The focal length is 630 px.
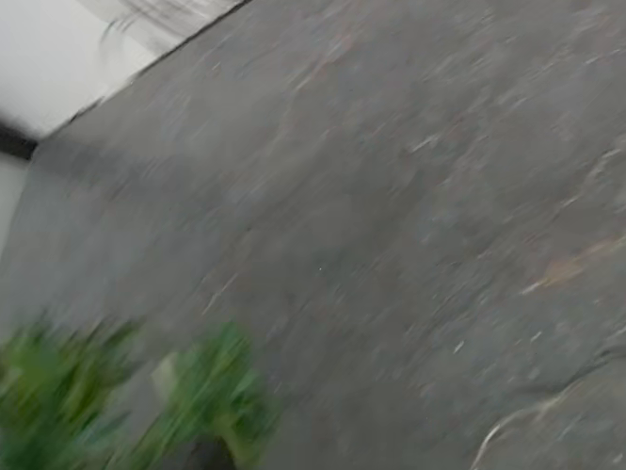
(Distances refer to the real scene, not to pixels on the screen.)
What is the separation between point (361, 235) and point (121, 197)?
0.341 meters

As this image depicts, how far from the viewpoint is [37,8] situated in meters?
0.753

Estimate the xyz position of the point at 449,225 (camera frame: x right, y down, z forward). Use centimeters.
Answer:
(7.9, -0.5, 36.2)

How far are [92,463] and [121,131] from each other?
560 millimetres

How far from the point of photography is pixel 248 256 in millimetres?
500

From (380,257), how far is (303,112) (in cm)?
15.4

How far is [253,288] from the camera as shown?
1.596 feet

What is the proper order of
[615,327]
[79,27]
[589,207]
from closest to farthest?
[615,327], [589,207], [79,27]

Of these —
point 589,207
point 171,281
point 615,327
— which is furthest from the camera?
point 171,281

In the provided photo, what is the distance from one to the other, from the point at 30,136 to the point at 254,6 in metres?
0.461

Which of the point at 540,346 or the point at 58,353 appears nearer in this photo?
the point at 58,353

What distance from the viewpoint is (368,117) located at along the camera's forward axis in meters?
0.443

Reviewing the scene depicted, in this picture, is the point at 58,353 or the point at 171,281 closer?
the point at 58,353

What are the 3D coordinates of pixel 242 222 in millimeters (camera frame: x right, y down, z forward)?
(-46, -13, 521)

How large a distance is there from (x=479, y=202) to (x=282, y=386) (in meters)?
0.167

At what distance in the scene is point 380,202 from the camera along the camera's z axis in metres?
0.410

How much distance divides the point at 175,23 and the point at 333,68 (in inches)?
12.22

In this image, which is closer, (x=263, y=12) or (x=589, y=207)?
(x=589, y=207)

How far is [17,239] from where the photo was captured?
2.776 feet

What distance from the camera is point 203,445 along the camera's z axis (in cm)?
10.5

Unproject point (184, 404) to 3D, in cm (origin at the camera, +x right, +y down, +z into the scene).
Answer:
(-3.3, 4.4, 22.1)

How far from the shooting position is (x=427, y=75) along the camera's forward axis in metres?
0.409

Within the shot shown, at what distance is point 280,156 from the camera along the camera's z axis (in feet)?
1.666
